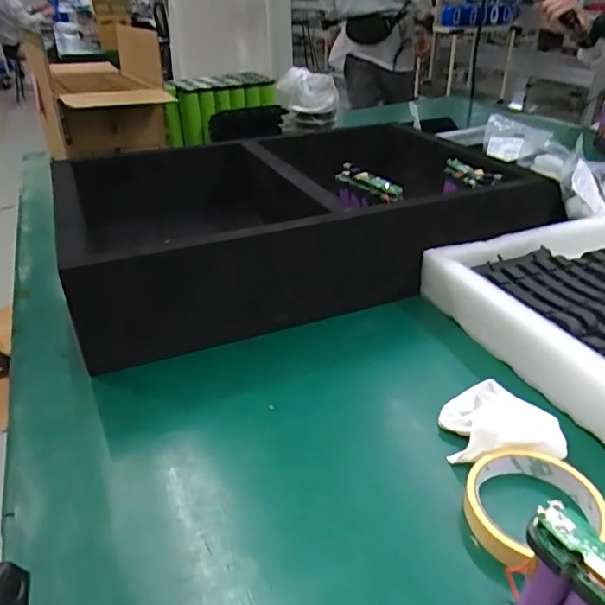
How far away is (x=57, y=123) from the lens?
885mm

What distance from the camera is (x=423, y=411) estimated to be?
1.463 ft

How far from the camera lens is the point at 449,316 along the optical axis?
57.6 cm

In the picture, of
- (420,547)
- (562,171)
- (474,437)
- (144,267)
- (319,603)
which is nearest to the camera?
(319,603)

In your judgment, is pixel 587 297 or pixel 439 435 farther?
pixel 587 297

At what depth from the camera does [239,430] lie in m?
0.429

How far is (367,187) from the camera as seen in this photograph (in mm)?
668

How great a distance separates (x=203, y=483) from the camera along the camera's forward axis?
38.6 centimetres

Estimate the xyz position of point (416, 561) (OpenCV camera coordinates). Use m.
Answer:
(0.074, 0.169, 0.339)

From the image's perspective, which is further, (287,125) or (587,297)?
(287,125)

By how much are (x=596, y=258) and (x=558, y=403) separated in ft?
0.764

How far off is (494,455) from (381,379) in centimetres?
12.3

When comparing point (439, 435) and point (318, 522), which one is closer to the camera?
point (318, 522)

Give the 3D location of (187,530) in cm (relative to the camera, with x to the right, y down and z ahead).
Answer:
(-7.9, 15.6, 35.4)

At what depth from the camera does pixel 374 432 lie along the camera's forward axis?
43.0 centimetres

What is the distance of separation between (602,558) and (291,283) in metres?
0.357

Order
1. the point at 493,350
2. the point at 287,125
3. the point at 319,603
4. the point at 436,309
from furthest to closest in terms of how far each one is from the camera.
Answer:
the point at 287,125 > the point at 436,309 > the point at 493,350 > the point at 319,603

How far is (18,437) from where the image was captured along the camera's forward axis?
0.436 meters

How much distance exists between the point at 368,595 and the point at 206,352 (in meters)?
0.282

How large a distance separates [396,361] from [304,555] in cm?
20.8

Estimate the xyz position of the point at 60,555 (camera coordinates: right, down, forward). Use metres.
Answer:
(-0.162, 0.169, 0.346)

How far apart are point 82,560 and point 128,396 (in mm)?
155

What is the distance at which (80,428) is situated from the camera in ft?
1.434
